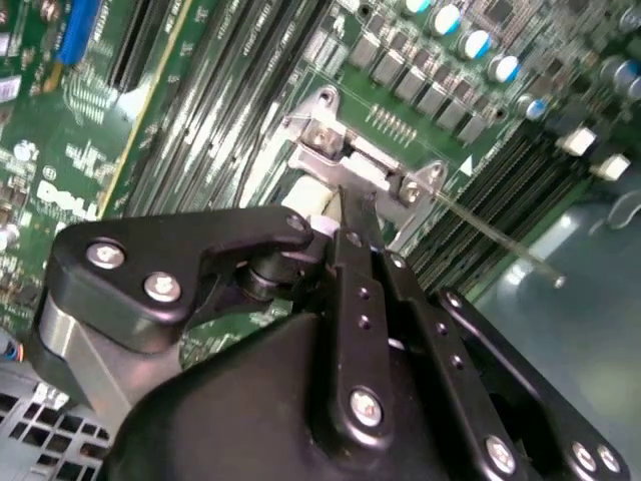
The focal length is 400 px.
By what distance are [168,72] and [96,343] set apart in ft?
0.301

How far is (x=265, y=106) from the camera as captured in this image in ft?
0.501

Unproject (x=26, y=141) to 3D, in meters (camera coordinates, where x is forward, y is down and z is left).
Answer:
(0.159, -0.039, 0.119)

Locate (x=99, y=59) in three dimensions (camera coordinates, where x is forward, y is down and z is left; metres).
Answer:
(0.144, -0.066, 0.081)

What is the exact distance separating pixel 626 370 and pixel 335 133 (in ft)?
0.431

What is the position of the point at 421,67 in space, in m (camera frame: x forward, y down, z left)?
(0.145, -0.063, -0.038)

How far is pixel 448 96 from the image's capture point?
149 mm

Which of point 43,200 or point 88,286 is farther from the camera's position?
point 43,200

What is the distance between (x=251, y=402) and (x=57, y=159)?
152 millimetres

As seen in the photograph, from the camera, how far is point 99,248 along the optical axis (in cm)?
7.1

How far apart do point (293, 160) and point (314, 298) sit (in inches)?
2.70

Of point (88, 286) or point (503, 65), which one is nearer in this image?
point (88, 286)

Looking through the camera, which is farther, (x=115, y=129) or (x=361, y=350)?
(x=115, y=129)

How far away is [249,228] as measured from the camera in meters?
0.100

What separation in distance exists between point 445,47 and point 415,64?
0.012 m

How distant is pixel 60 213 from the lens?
0.175 m

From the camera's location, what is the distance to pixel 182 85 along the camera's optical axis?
147mm

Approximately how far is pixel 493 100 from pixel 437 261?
0.244 feet

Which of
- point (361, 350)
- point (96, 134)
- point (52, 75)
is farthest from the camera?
point (96, 134)

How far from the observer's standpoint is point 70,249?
6.7 centimetres

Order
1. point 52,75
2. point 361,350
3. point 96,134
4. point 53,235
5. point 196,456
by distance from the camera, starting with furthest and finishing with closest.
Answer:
1. point 53,235
2. point 96,134
3. point 52,75
4. point 361,350
5. point 196,456

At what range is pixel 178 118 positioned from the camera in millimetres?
153

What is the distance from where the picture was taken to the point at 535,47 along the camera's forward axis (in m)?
0.144
